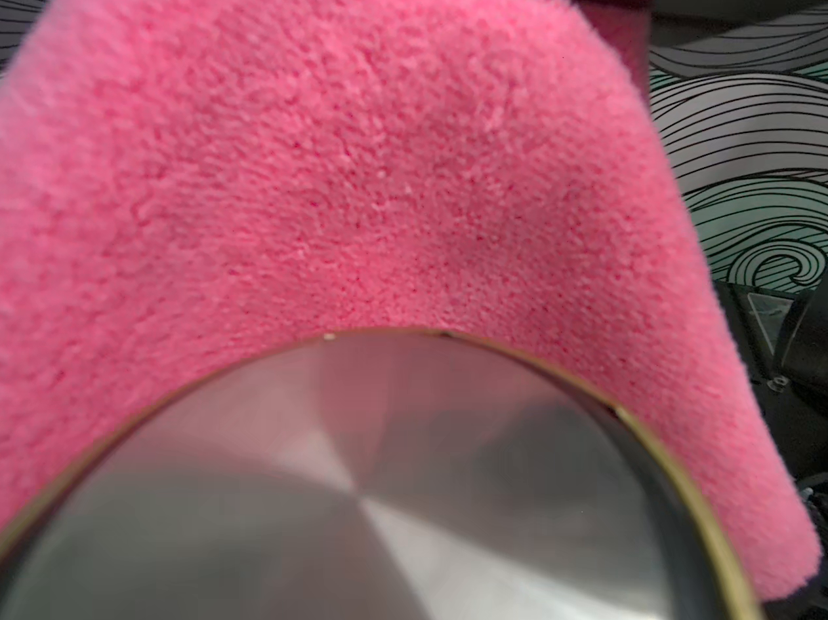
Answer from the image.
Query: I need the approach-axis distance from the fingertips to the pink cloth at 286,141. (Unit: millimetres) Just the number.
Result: 8
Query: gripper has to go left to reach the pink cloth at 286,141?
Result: Yep.
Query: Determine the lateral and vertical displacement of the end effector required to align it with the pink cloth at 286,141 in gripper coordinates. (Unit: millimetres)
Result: left 24; up 76
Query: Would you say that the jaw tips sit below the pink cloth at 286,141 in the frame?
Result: Yep.
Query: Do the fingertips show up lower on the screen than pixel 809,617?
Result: Nope.
